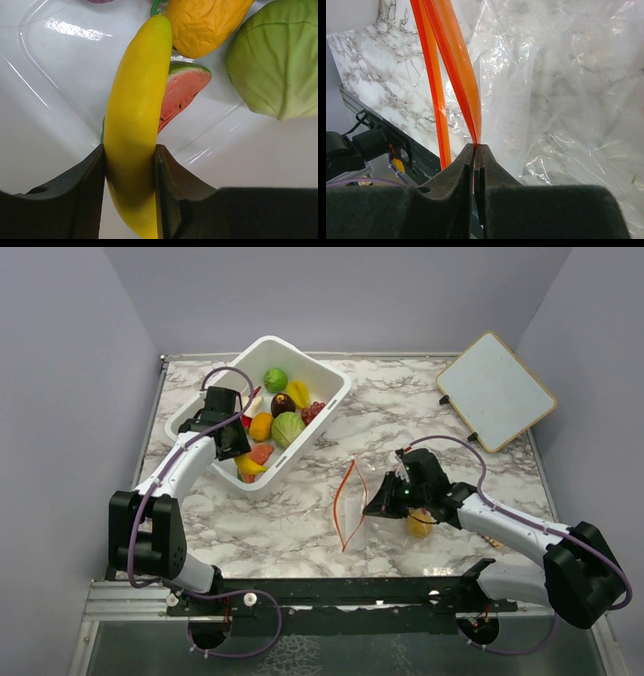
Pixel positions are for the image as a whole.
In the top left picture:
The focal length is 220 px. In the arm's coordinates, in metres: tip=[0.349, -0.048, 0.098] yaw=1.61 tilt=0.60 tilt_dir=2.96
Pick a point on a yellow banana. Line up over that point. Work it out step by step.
Yellow banana: at (135, 114)
Spot straight below the gripper: (131, 149)
Offset right in the picture ≈ -0.001 m
Offset up in the picture ≈ 0.032 m
Picture right, in the arm's axes = (cos(yaw), sin(yaw)) = (cos(1.61), sin(1.61)) = (-0.039, 0.999)
Picture up, in the arm's axes = (-sin(yaw), cos(yaw)) = (-0.999, -0.039)
Move = offset right × picture right + offset up × picture up = -0.001 × (-0.039, 0.999) + 0.032 × (-0.999, -0.039) = (-0.032, -0.002) m
New position = tip + move = (0.349, -0.048) + (-0.032, -0.002) = (0.317, -0.050) m
Length of the move = √((-0.032)² + (-0.002)²) = 0.032 m
Lined up before moving (within 0.02 m)? 0.032 ≥ 0.02, so no
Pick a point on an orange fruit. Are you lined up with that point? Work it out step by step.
Orange fruit: at (205, 22)
Spot straight below the gripper: (131, 149)
Offset right in the picture ≈ 0.059 m
Offset up in the picture ≈ 0.086 m
Picture right, in the arm's axes = (cos(yaw), sin(yaw)) = (cos(1.61), sin(1.61)) = (-0.039, 0.999)
Picture up, in the arm's axes = (-sin(yaw), cos(yaw)) = (-0.999, -0.039)
Move = offset right × picture right + offset up × picture up = 0.059 × (-0.039, 0.999) + 0.086 × (-0.999, -0.039) = (-0.088, 0.056) m
New position = tip + move = (0.349, -0.048) + (-0.088, 0.056) = (0.261, 0.008) m
Length of the move = √((-0.088)² + 0.056²) = 0.104 m
Lined up (within 0.02 m)? 0.104 ≥ 0.02, so no
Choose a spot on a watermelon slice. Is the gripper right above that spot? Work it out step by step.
Watermelon slice: at (180, 92)
Spot straight below the gripper: (131, 149)
Offset right in the picture ≈ 0.052 m
Offset up in the picture ≈ 0.029 m
Picture right, in the arm's axes = (cos(yaw), sin(yaw)) = (cos(1.61), sin(1.61)) = (-0.039, 0.999)
Picture up, in the arm's axes = (-sin(yaw), cos(yaw)) = (-0.999, -0.039)
Move = offset right × picture right + offset up × picture up = 0.052 × (-0.039, 0.999) + 0.029 × (-0.999, -0.039) = (-0.031, 0.051) m
New position = tip + move = (0.349, -0.048) + (-0.031, 0.051) = (0.318, 0.003) m
Length of the move = √((-0.031)² + 0.051²) = 0.060 m
Lined up (within 0.02 m)? 0.060 ≥ 0.02, so no
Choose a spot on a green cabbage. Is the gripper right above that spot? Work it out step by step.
Green cabbage: at (291, 55)
Spot straight below the gripper: (131, 149)
Offset right in the picture ≈ 0.116 m
Offset up in the picture ≈ 0.063 m
Picture right, in the arm's axes = (cos(yaw), sin(yaw)) = (cos(1.61), sin(1.61)) = (-0.039, 0.999)
Picture up, in the arm's axes = (-sin(yaw), cos(yaw)) = (-0.999, -0.039)
Move = offset right × picture right + offset up × picture up = 0.116 × (-0.039, 0.999) + 0.063 × (-0.999, -0.039) = (-0.067, 0.113) m
New position = tip + move = (0.349, -0.048) + (-0.067, 0.113) = (0.282, 0.065) m
Length of the move = √((-0.067)² + 0.113²) = 0.131 m
Lined up (within 0.02 m)? 0.131 ≥ 0.02, so no
